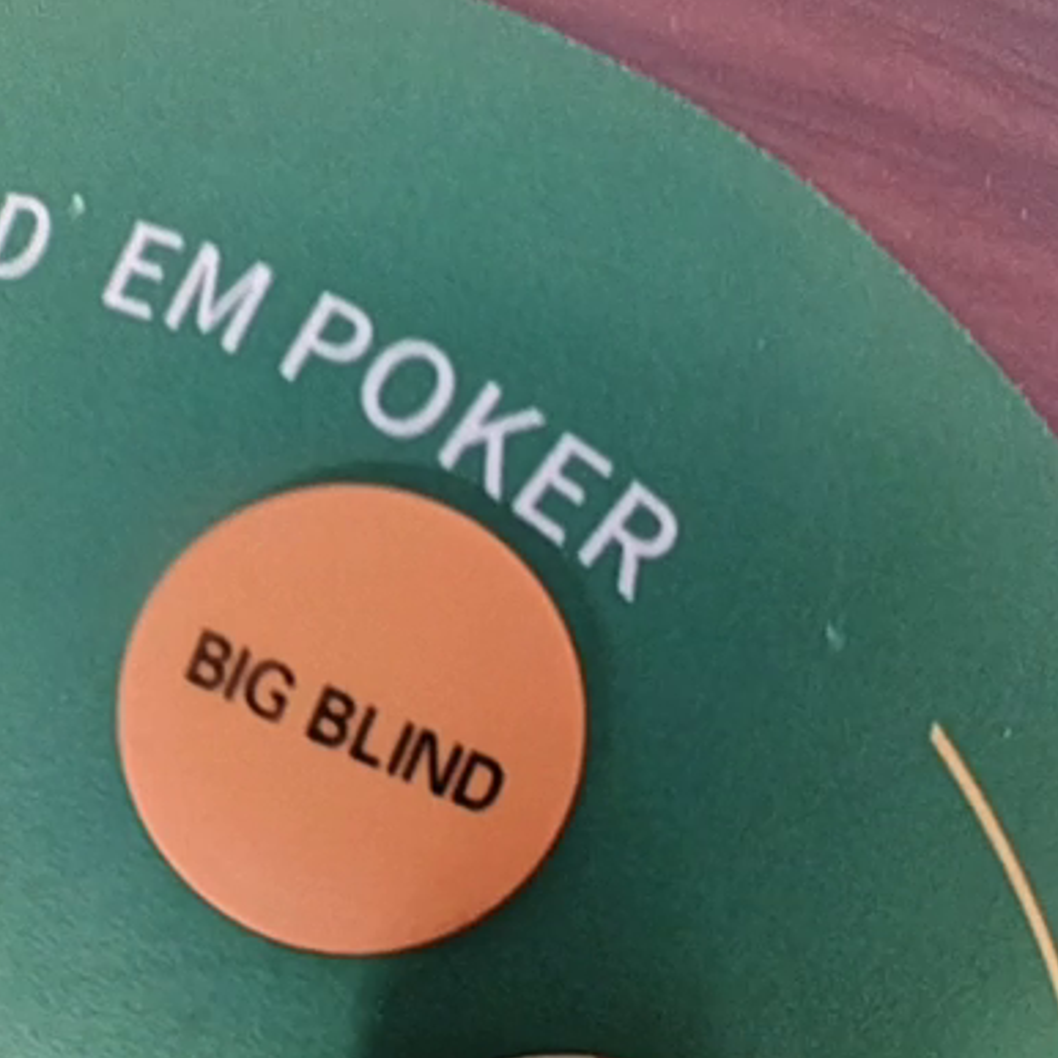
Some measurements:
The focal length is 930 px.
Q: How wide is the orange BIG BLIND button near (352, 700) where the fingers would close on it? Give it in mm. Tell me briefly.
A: The span of the orange BIG BLIND button near (352, 700) from edge to edge is 49mm.
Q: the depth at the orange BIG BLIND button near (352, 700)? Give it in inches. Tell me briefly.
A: The depth of the orange BIG BLIND button near (352, 700) is 4in.
